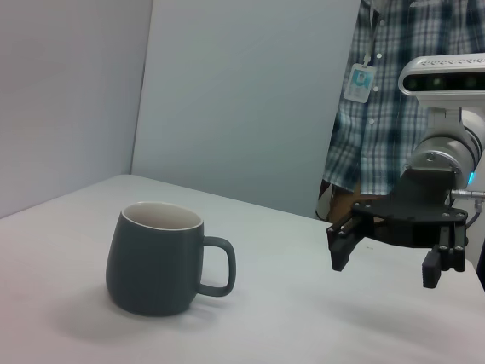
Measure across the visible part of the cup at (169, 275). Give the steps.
Real size ≈ 11.2 cm
Endpoints: (163, 315), (181, 207)
Size in the image = √((181 - 163)² + (315 - 207)²) = 109 px
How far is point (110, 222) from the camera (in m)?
0.697
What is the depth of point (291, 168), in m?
0.986
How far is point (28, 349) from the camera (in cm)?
40.3
